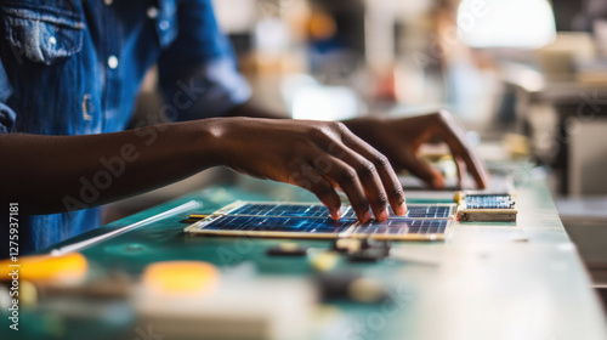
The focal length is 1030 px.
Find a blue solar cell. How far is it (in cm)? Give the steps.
Position in the image: (345, 210)
Edge pixels: (228, 213), (449, 213)
Apparent span = 449 − 228 = 221 px
Actual span ≈ 18.0 cm
Depth = focal length × actual span ÷ apparent span = 1030 × 18.0 ÷ 221 = 83.9 cm
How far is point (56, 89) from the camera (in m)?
0.930
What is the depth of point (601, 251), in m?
0.967
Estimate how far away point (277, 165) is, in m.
0.741
